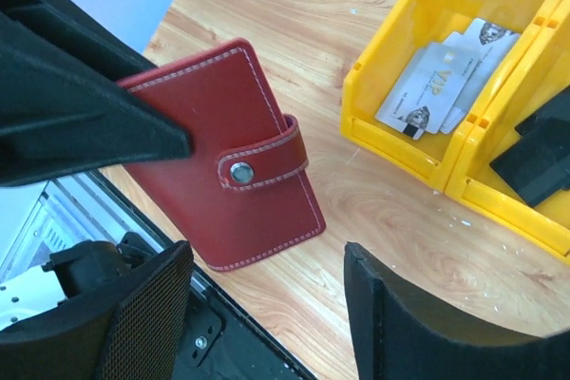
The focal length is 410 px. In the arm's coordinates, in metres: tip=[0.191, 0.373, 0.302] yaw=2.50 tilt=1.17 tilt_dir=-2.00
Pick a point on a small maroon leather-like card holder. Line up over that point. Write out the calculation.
Small maroon leather-like card holder: at (233, 193)
Going straight down, the gripper lands at: (409, 286)
Gap right in the image ≈ -0.029 m
Gap up in the image ≈ 0.030 m
Image right, in the arm's axes = (cos(yaw), sin(yaw)) = (cos(2.50), sin(2.50)) = (-0.801, 0.598)
Image up, in the arm's axes = (-sin(yaw), cos(yaw)) = (-0.598, -0.801)
Move = gap right * image right + gap up * image up = -0.029 * (-0.801, 0.598) + 0.030 * (-0.598, -0.801) = (0.005, -0.041) m
Goal = tip + move = (0.191, 0.373) + (0.005, -0.041) = (0.196, 0.332) m
Distance to move = sqrt(0.005^2 + (-0.041)^2) = 0.041 m
Lined up already (within 0.02 m)? 0.041 >= 0.02, so no
